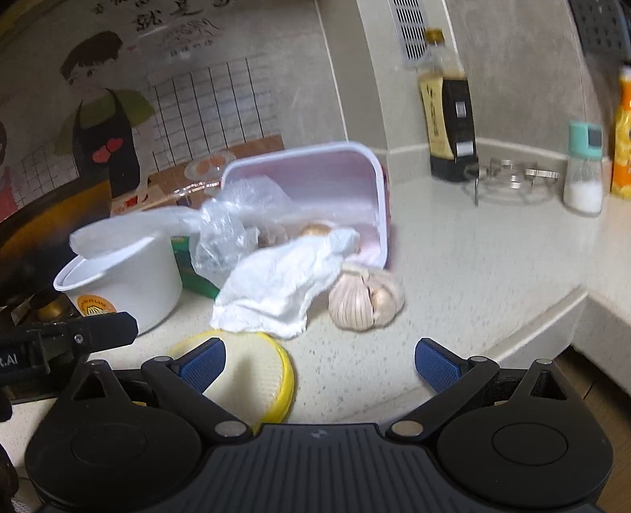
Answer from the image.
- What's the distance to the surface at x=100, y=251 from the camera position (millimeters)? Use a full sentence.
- The depth of the surface at x=100, y=251 is 178 mm.
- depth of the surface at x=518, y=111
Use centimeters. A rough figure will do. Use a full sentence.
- The camera sees the surface at x=518, y=111 at a depth of 37 cm.
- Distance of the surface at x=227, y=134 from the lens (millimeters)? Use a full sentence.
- Along the camera's viewing axis, the surface at x=227, y=134 is 587 mm out.
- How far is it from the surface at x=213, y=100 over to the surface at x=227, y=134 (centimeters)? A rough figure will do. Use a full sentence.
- A string stretched from the surface at x=213, y=100 to the surface at x=227, y=134 would measure 8 cm.
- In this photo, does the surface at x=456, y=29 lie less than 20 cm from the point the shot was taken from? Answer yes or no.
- No.
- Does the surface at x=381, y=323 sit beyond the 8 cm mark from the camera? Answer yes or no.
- Yes.
